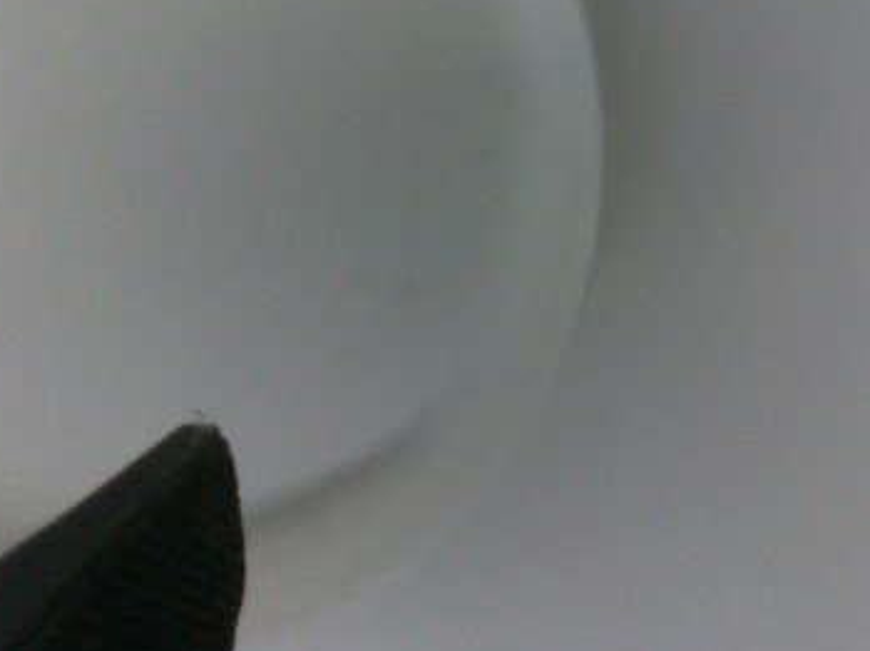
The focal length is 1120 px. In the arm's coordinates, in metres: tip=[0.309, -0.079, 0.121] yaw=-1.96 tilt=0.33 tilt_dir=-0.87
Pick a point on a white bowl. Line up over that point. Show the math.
White bowl: at (150, 145)
Going straight down, the gripper lands at: (465, 353)
Offset right in the picture ≈ -0.060 m
Offset up in the picture ≈ 0.041 m
Picture right, in the arm's axes = (cos(yaw), sin(yaw)) = (cos(-1.96), sin(-1.96)) = (-0.379, -0.925)
Picture up, in the arm's axes = (-sin(yaw), cos(yaw)) = (0.925, -0.379)
Move = offset right × picture right + offset up × picture up = -0.060 × (-0.379, -0.925) + 0.041 × (0.925, -0.379) = (0.061, 0.040) m
Goal = tip + move = (0.309, -0.079) + (0.061, 0.040) = (0.370, -0.039) m
Distance to move = √(0.061² + 0.040²) = 0.073 m
Lined up already (within 0.02 m)? 0.073 ≥ 0.02, so no
